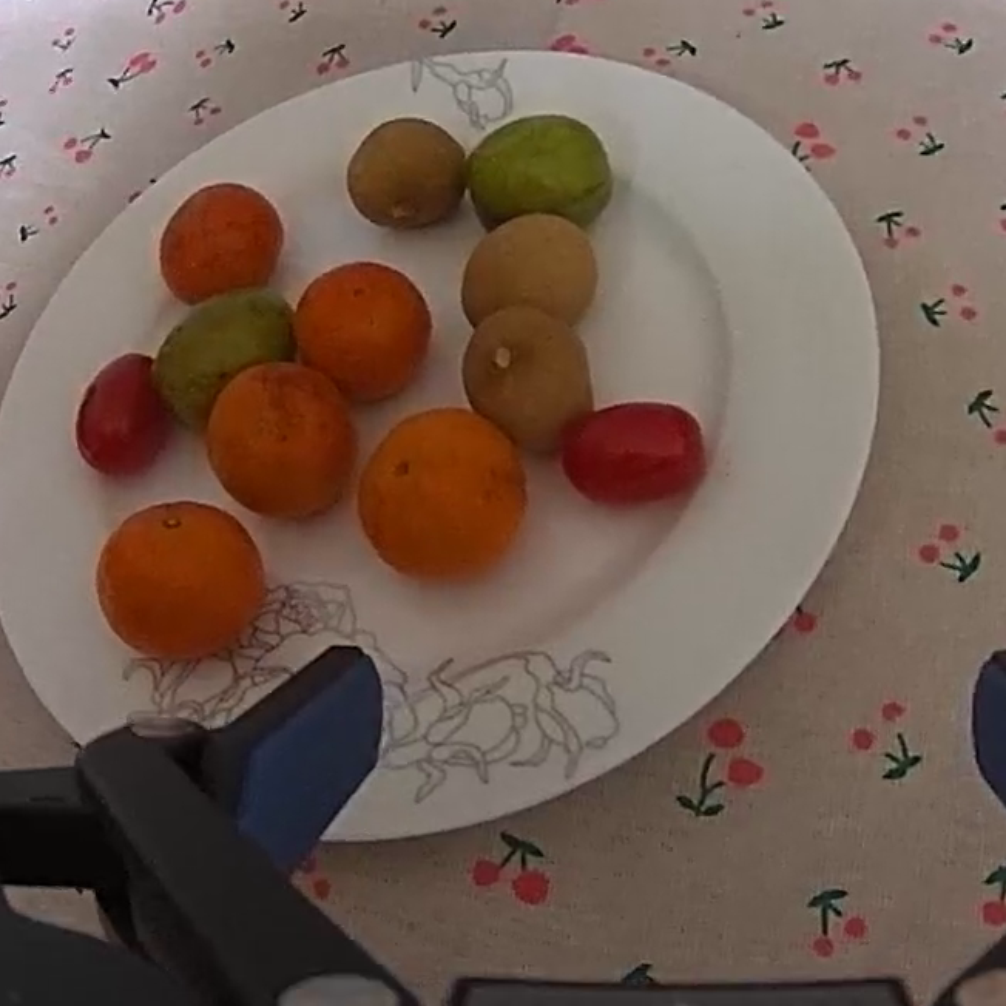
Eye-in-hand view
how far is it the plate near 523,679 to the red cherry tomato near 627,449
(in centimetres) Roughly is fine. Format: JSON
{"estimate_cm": 5}
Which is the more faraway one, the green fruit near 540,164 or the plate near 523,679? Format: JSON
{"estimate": "green fruit"}
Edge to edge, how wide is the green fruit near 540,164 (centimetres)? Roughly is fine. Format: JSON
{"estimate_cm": 3}
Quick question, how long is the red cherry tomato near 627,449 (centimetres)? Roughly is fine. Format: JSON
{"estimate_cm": 3}
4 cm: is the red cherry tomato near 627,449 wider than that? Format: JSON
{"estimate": false}
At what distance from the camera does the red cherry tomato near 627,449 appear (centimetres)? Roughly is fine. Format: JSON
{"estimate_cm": 22}
